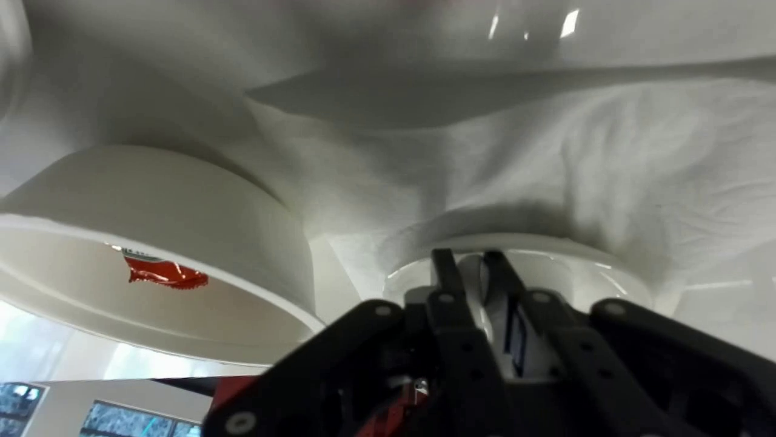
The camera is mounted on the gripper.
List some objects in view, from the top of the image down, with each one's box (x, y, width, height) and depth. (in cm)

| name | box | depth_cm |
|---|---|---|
| white glossy plate | [27, 0, 749, 87] | 11.9 |
| red snack wrapper | [121, 248, 88, 42] | 19.2 |

